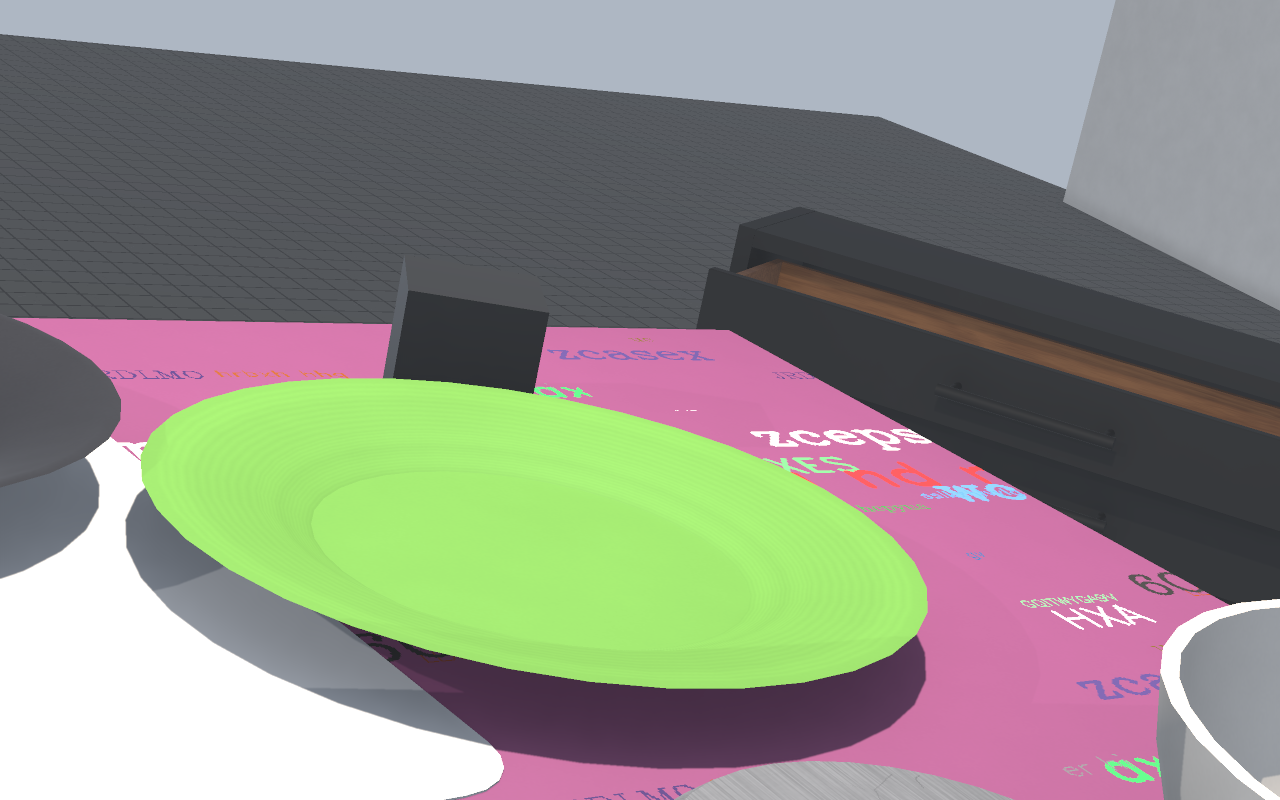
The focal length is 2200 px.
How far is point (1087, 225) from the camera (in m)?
5.453
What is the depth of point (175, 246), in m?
3.529
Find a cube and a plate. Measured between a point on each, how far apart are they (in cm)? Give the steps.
Cube: at (466, 326), depth ≈ 54.9 cm
Plate: at (534, 533), depth ≈ 49.0 cm
Difference in the image plane ≈ 5.2 cm
Depth difference = 54.9 − 49.0 = 5.9 cm
Total distance = √(difference in the image plane² + depth difference²) = √(5.2² + 5.9²) = 7.9 cm
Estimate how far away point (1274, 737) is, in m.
0.391
